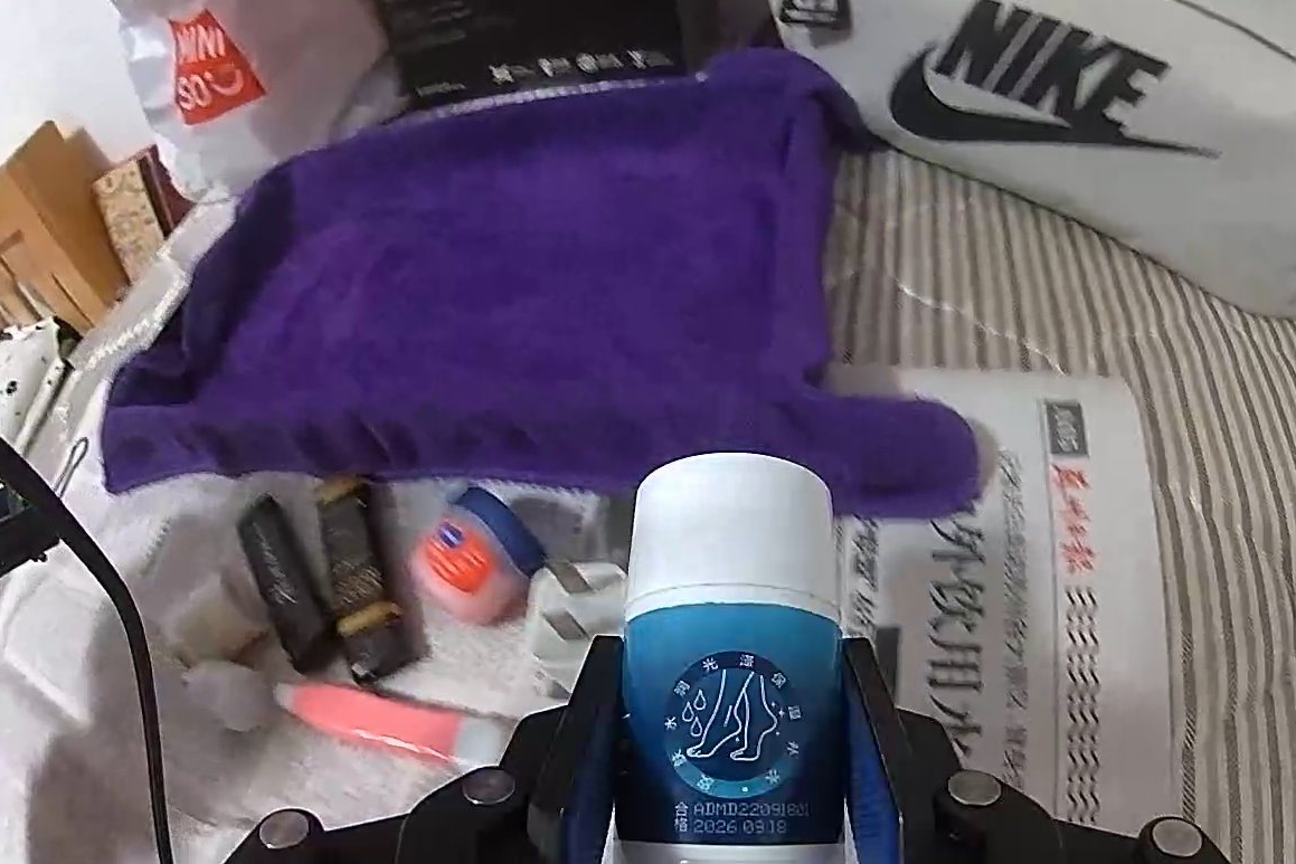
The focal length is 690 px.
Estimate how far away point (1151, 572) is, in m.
0.175
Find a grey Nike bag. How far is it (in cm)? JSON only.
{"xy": [1137, 21], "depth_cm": 18.1}
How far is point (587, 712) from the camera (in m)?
0.093
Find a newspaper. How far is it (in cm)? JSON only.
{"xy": [1012, 617], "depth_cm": 17.8}
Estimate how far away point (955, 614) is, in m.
0.181
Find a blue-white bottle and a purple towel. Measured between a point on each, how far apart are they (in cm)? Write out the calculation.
Blue-white bottle: at (732, 768), depth ≈ 9.1 cm
Purple towel: at (571, 288), depth ≈ 26.9 cm
Gap in the image plane ≈ 13.6 cm
Depth gap = 26.9 - 9.1 = 17.8 cm
Distance = √(gap in the image plane² + depth gap²) = √(13.6² + 17.8²) = 22.4 cm
